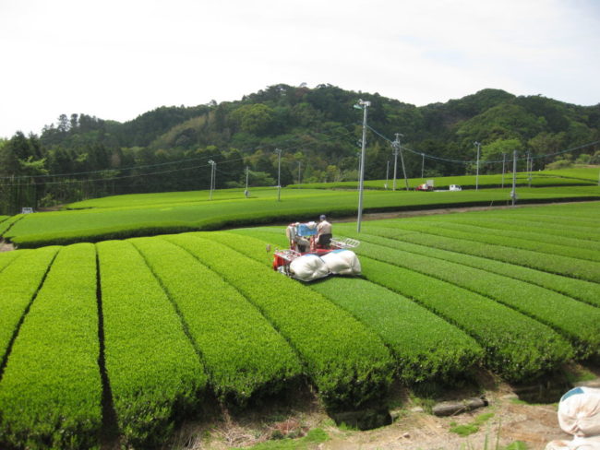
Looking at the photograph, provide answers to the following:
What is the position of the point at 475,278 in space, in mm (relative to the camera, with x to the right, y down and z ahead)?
(5790, 1778, 14055)

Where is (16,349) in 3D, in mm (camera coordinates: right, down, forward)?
(-5912, 2586, 8891)

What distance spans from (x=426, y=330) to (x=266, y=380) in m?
4.19

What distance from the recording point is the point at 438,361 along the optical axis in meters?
8.95

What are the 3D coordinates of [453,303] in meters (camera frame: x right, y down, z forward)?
(4.23, 2.17, 11.75)

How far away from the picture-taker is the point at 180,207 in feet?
143

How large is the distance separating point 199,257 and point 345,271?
6453 millimetres

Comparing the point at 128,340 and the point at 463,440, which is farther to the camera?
the point at 128,340

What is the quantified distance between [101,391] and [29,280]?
26.8 ft

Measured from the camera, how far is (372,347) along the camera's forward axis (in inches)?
364

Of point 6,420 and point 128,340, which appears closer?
point 6,420

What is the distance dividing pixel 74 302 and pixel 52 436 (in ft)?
17.8

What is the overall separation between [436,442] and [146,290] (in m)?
8.84

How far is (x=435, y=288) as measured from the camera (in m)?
13.0

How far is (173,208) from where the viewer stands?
42.8m

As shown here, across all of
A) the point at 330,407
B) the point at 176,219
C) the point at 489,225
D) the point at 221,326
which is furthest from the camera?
the point at 176,219

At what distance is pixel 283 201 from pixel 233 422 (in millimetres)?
41197

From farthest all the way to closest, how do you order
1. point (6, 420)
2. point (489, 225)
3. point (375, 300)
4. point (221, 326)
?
point (489, 225), point (375, 300), point (221, 326), point (6, 420)

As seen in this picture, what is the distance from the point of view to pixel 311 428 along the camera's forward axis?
312 inches

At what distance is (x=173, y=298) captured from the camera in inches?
479

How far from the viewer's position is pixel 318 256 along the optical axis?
1398 centimetres

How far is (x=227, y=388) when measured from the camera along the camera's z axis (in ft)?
26.1

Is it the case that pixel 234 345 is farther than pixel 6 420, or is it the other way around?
pixel 234 345
